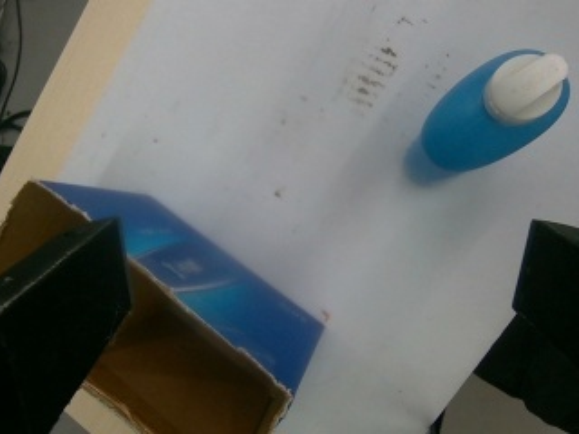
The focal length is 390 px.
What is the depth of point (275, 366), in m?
0.266
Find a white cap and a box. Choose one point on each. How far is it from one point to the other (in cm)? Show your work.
White cap: pixel (523, 91), depth ≈ 19.2 cm
Box: pixel (201, 366), depth ≈ 40.7 cm
Gap across the image ≈ 29.6 cm
Depth gap = 40.7 − 19.2 = 21.5 cm
Distance = √(gap across the image² + depth gap²) = √(29.6² + 21.5²) = 36.6 cm
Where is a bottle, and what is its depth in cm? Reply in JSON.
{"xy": [503, 103], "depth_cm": 20.0}
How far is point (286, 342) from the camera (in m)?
0.310
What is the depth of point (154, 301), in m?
0.404
